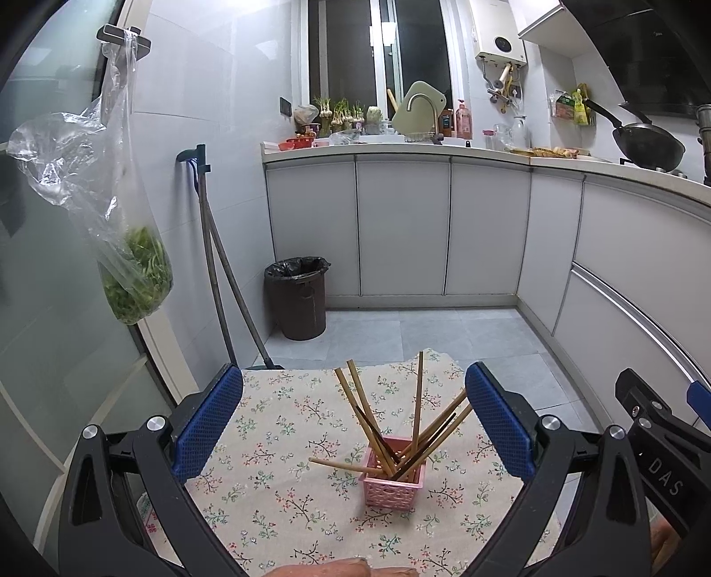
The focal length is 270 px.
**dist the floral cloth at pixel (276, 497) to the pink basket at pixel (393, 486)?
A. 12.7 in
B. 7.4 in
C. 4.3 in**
B. 7.4 in

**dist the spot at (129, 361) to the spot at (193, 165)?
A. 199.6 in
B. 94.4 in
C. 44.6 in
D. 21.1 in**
D. 21.1 in

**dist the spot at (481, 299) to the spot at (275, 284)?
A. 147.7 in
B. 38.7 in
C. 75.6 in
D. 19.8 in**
B. 38.7 in

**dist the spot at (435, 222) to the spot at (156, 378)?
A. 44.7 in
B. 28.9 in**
A. 44.7 in

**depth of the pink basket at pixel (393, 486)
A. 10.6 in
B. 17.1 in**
A. 10.6 in

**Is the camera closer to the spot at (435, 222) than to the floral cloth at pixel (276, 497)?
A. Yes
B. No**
B. No

